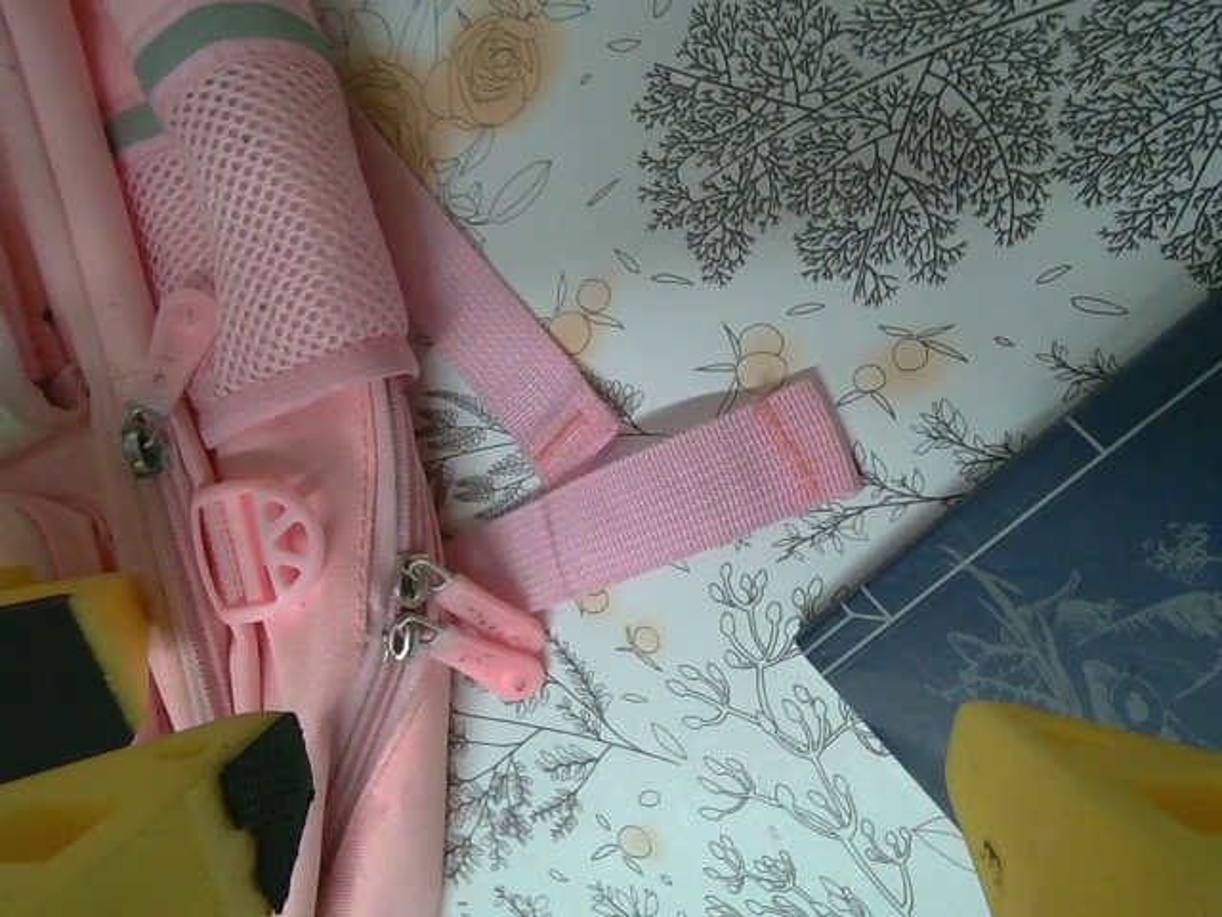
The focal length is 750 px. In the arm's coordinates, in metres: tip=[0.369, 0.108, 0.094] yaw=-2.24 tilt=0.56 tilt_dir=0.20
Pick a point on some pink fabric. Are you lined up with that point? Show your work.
Pink fabric: pixel (766, 463)
Going straight down, the gripper lands at: (777, 586)
Error right in the image ≈ -0.003 m
Error up in the image ≈ 0.027 m
Image right, in the arm's axes = (cos(yaw), sin(yaw)) = (cos(-2.24), sin(-2.24)) = (-0.620, -0.784)
Image up, in the arm's axes = (-sin(yaw), cos(yaw)) = (0.784, -0.620)
Move = error right · image right + error up · image up = -0.003 · (-0.620, -0.784) + 0.027 · (0.784, -0.620) = (0.023, -0.014) m
Target = tip + move = (0.369, 0.108) + (0.023, -0.014) = (0.392, 0.094) m
Distance to move = √(0.023² + (-0.014)²) = 0.027 m
Lined up (within 0.02 m)? 0.027 ≥ 0.02, so no
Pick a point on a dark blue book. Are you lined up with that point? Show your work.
Dark blue book: pixel (1062, 593)
Going straight down, the gripper lands at: (777, 586)
Error right in the image ≈ 0.055 m
Error up in the image ≈ 0.006 m
Image right, in the arm's axes = (cos(yaw), sin(yaw)) = (cos(-2.24), sin(-2.24)) = (-0.620, -0.784)
Image up, in the arm's axes = (-sin(yaw), cos(yaw)) = (0.784, -0.620)
Move = error right · image right + error up · image up = 0.055 · (-0.620, -0.784) + 0.006 · (0.784, -0.620) = (-0.029, -0.047) m
Target = tip + move = (0.369, 0.108) + (-0.029, -0.047) = (0.340, 0.061) m
Distance to move = √((-0.029)² + (-0.047)²) = 0.055 m
Lined up (within 0.02 m)? 0.055 ≥ 0.02, so no
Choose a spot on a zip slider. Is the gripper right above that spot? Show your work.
Zip slider: pixel (188, 316)
Going straight down, the gripper lands at: (777, 586)
Error right in the image ≈ -0.128 m
Error up in the image ≈ 0.063 m
Image right, in the arm's axes = (cos(yaw), sin(yaw)) = (cos(-2.24), sin(-2.24)) = (-0.620, -0.784)
Image up, in the arm's axes = (-sin(yaw), cos(yaw)) = (0.784, -0.620)
Move = error right · image right + error up · image up = -0.128 · (-0.620, -0.784) + 0.063 · (0.784, -0.620) = (0.129, 0.061) m
Target = tip + move = (0.369, 0.108) + (0.129, 0.061) = (0.498, 0.169) m
Distance to move = √(0.129² + 0.061²) = 0.143 m
Lined up (within 0.02 m)? 0.143 ≥ 0.02, so no
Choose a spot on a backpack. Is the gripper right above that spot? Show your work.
Backpack: pixel (226, 256)
Going straight down, the gripper lands at: (777, 586)
Error right in the image ≈ -0.116 m
Error up in the image ≈ 0.076 m
Image right, in the arm's axes = (cos(yaw), sin(yaw)) = (cos(-2.24), sin(-2.24)) = (-0.620, -0.784)
Image up, in the arm's axes = (-sin(yaw), cos(yaw)) = (0.784, -0.620)
Move = error right · image right + error up · image up = -0.116 · (-0.620, -0.784) + 0.076 · (0.784, -0.620) = (0.132, 0.044) m
Target = tip + move = (0.369, 0.108) + (0.132, 0.044) = (0.501, 0.152) m
Distance to move = √(0.132² + 0.044²) = 0.139 m
Lined up (within 0.02 m)? 0.139 ≥ 0.02, so no
